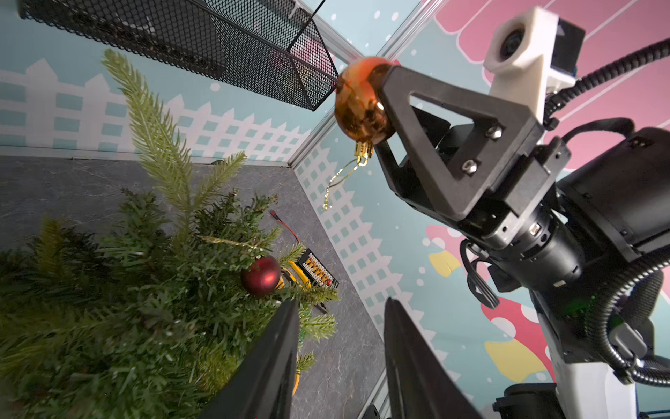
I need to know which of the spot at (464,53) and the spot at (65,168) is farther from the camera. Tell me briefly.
The spot at (464,53) sits farther back.
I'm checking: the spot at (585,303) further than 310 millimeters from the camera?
nope
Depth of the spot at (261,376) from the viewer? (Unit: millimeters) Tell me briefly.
Close to 64 millimeters.
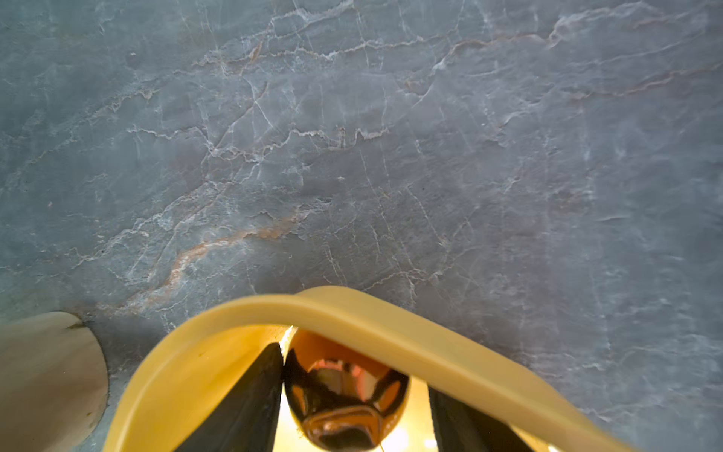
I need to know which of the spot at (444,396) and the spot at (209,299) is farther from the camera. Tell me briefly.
The spot at (209,299) sits farther back.
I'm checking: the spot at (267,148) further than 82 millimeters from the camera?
yep
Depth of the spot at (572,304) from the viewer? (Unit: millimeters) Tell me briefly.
Close to 105 millimeters.
